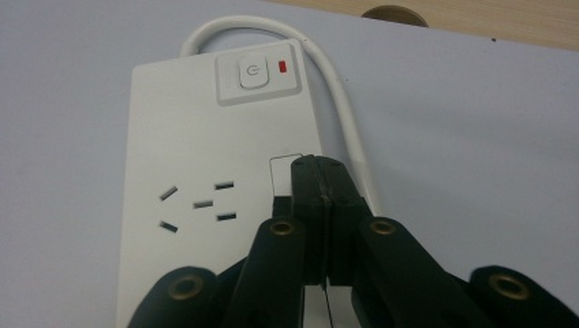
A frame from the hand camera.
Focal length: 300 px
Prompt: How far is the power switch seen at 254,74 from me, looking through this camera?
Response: Approximately 13.6 cm.

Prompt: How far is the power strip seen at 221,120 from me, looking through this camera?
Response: Approximately 13.1 cm.

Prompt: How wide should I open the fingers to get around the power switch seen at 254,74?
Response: Somewhere near 1.3 cm.

